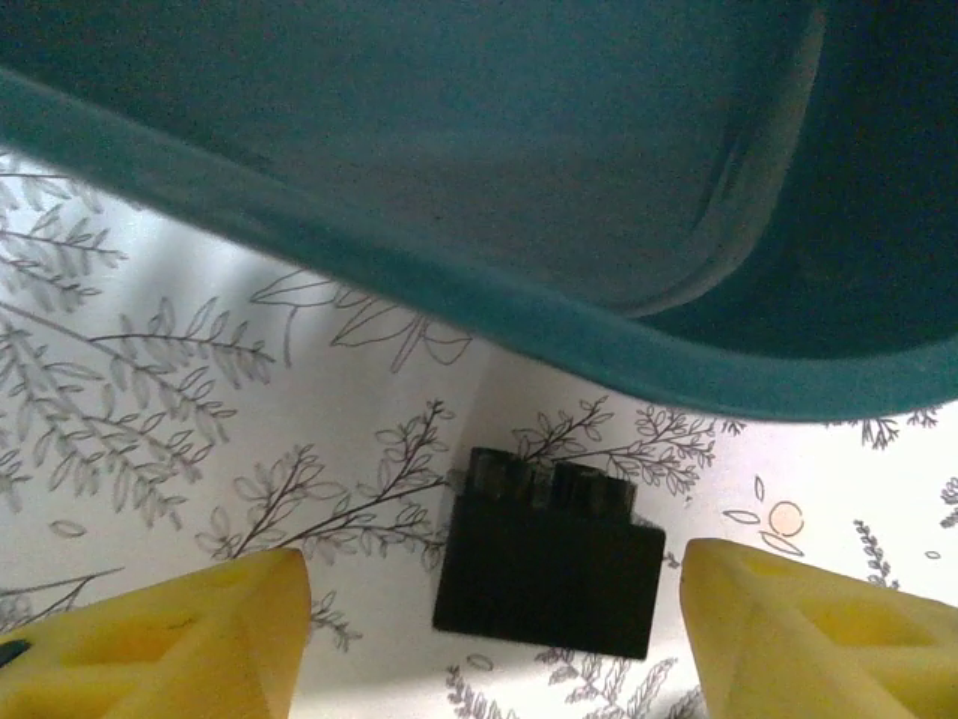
Is the black brick seen at (551, 557) narrow enough relative to a 7 centimeters gripper opening? (yes/no)
Answer:
yes
Toward the black brick seen at (551, 557), how far does the teal tray seen at (449, 137) need to go in each camera direction: left/right, up/down, forward/back? [centimetres]
Answer:
right 1.6; down 7.1; back 3.0
